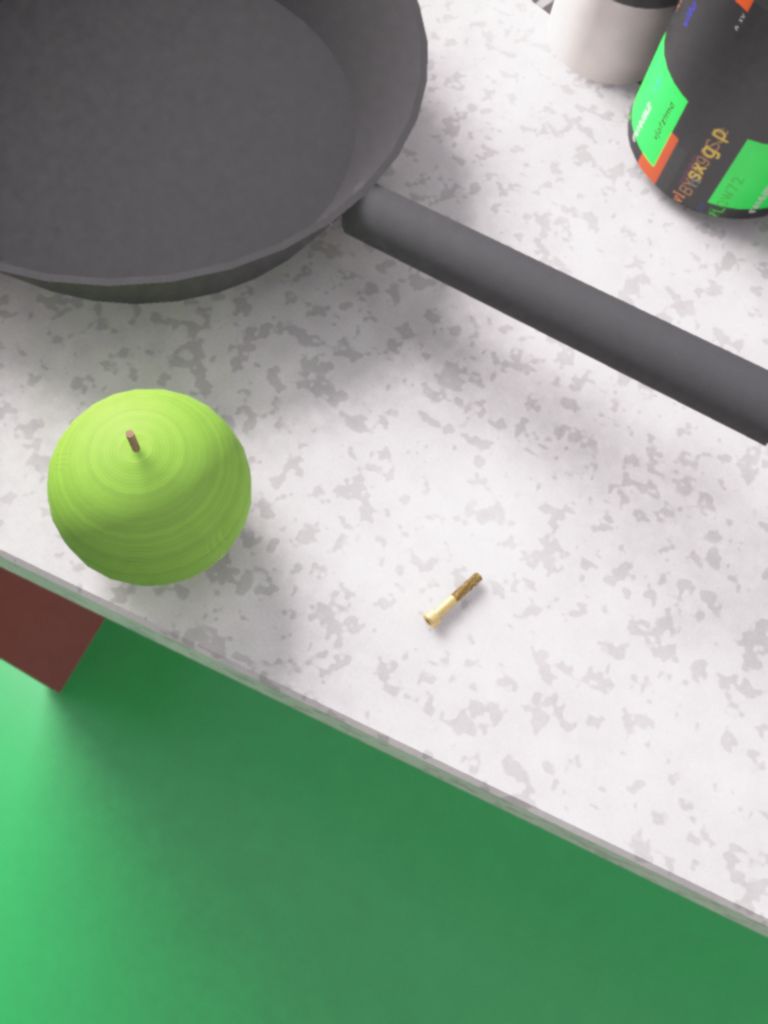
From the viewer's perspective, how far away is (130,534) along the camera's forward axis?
0.823 feet

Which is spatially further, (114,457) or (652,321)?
(652,321)

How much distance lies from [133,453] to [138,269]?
12.3 centimetres

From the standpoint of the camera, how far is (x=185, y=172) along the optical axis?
360 mm

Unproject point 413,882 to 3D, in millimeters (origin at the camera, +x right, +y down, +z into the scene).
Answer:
(37, 467, 1063)

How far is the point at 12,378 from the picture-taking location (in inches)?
12.67

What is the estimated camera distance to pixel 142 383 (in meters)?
0.326

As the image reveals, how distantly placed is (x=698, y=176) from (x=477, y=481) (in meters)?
0.168

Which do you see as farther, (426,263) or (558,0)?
(558,0)

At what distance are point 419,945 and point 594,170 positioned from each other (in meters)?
0.951

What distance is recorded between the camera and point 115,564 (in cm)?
25.8

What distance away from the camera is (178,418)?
10.23 inches

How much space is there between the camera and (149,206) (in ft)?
1.153

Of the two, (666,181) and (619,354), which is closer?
(619,354)

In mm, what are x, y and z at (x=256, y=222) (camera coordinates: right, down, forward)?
(-54, -121, 354)

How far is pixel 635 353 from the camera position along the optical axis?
0.911 feet

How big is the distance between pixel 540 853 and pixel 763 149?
0.955 m

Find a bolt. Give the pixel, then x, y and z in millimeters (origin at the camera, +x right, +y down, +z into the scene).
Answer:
(451, 600), at (24, 32, 301)
